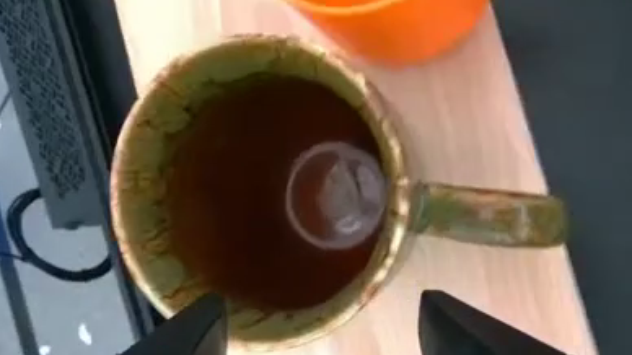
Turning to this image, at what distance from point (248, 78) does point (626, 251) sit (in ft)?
0.684

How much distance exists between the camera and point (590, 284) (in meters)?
0.274

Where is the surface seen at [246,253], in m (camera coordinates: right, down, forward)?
(-0.031, 0.033, 0.227)

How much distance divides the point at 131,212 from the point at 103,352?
1417mm

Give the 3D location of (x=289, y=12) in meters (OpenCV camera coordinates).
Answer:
(-0.015, -0.087, 0.290)

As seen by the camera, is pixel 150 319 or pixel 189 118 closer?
pixel 189 118

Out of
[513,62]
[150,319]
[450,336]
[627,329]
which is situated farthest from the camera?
[150,319]

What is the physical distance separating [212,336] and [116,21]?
35.4cm

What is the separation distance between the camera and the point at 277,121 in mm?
230

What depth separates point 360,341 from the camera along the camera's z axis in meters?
0.270

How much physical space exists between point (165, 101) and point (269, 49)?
0.041 metres

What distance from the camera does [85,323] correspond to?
1.427 m

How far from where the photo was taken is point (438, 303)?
0.098 meters

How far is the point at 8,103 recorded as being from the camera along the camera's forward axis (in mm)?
1598

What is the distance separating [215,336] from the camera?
0.088 meters

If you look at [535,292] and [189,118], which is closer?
[189,118]

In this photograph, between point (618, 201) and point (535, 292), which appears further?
point (618, 201)

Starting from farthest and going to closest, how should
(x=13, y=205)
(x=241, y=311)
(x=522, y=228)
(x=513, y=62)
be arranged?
(x=13, y=205) > (x=513, y=62) > (x=241, y=311) > (x=522, y=228)

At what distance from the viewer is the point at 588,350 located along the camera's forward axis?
0.770 ft

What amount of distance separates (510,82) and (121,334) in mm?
1372

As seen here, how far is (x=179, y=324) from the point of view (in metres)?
0.084

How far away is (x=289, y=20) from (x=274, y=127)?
0.084m

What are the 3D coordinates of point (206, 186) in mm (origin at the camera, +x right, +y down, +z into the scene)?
(-46, 4, 216)
